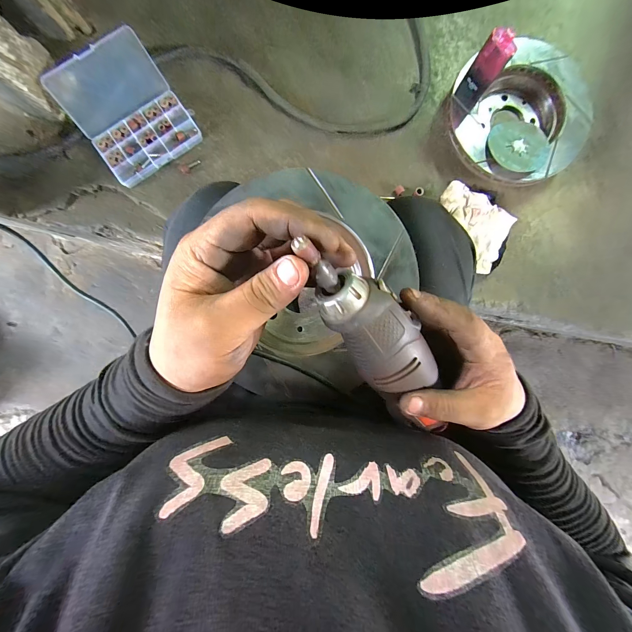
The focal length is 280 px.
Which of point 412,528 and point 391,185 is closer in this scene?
point 412,528

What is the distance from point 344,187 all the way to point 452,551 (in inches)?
12.75

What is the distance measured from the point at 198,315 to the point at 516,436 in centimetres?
24.7

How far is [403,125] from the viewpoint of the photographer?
54.6 cm

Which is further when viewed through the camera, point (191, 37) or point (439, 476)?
point (191, 37)

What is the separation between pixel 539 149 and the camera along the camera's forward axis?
51.0 cm

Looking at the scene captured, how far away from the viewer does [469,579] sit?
128 mm

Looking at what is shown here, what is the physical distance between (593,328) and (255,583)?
732mm

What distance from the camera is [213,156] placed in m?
0.535

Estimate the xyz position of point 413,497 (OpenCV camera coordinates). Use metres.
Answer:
(0.053, 0.099, 0.155)

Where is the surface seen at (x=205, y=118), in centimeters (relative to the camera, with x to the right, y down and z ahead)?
(-20.6, -36.9, 53.2)

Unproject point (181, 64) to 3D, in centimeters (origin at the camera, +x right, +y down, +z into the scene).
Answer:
(-24.8, -46.4, 52.6)

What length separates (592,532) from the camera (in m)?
0.234

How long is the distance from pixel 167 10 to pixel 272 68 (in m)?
0.229

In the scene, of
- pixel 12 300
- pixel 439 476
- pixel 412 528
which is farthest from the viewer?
pixel 12 300

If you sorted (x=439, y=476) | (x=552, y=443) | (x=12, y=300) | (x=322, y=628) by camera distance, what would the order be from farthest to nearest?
(x=12, y=300), (x=552, y=443), (x=439, y=476), (x=322, y=628)

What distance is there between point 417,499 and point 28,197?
0.779m

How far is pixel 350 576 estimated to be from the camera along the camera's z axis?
127mm

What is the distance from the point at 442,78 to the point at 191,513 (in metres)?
0.755

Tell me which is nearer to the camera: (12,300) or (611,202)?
(611,202)

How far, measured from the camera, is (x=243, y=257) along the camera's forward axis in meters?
0.147

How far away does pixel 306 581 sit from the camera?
12.3 cm

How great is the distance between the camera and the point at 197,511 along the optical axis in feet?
0.439
